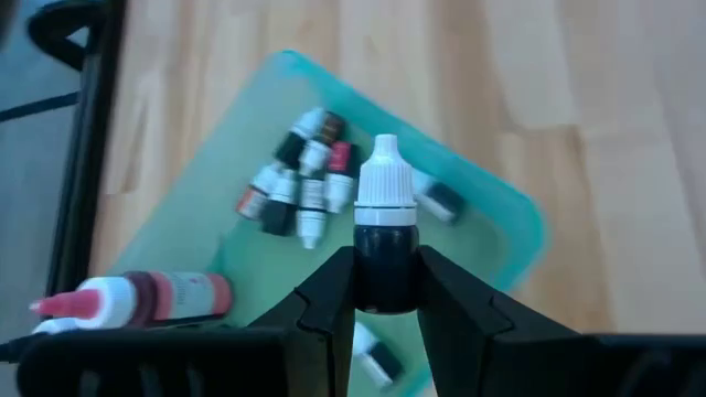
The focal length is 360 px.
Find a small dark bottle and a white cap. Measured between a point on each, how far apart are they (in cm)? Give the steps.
Small dark bottle: pixel (386, 235), depth ≈ 9.2 cm
White cap: pixel (386, 204), depth ≈ 9.3 cm
Gap in the image plane ≈ 0.8 cm
Depth gap = 9.3 - 9.2 = 0.1 cm
Distance = √(gap in the image plane² + depth gap²) = √(0.8² + 0.1²) = 0.8 cm
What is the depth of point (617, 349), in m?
0.034
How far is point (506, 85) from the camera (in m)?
0.232
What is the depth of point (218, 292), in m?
0.251
